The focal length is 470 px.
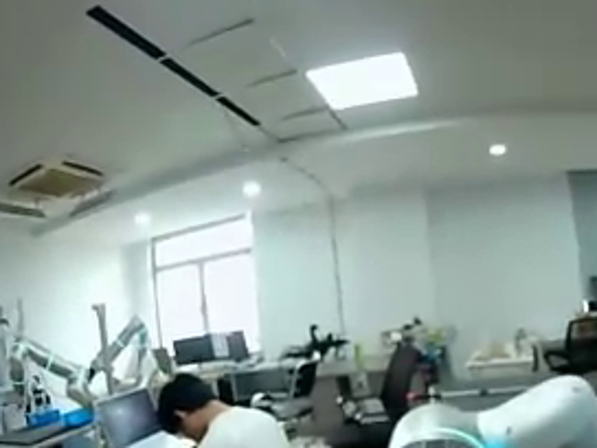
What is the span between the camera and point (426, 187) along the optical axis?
4951 millimetres

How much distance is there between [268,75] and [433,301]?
305.4cm

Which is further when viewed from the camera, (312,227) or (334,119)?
(312,227)

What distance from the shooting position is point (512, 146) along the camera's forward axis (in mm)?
3787

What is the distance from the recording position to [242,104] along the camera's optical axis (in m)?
3.088

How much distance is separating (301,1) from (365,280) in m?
3.462

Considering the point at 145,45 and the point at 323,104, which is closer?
the point at 145,45

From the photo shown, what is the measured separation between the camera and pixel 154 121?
311.7 cm

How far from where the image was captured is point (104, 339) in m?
2.664

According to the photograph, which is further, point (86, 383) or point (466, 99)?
point (466, 99)

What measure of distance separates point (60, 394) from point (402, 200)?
3945mm

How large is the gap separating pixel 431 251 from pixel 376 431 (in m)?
2.783

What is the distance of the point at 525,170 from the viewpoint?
177.64 inches

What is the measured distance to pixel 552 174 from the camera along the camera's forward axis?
4.515 meters

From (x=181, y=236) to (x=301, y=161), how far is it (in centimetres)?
265.2

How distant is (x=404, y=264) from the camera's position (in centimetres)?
485.0

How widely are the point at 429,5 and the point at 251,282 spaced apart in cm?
403.8

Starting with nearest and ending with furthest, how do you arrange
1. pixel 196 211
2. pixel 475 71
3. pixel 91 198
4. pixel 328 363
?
pixel 475 71 → pixel 328 363 → pixel 91 198 → pixel 196 211

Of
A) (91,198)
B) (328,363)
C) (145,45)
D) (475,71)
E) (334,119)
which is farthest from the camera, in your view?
(91,198)

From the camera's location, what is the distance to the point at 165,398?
62.04 inches

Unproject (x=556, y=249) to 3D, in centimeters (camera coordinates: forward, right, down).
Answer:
(436.5, 267.9, 19.5)

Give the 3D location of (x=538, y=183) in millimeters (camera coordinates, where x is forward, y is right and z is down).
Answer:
(4553, 2524, -522)

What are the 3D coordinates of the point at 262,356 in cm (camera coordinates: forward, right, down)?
(514.4, -44.5, 145.8)
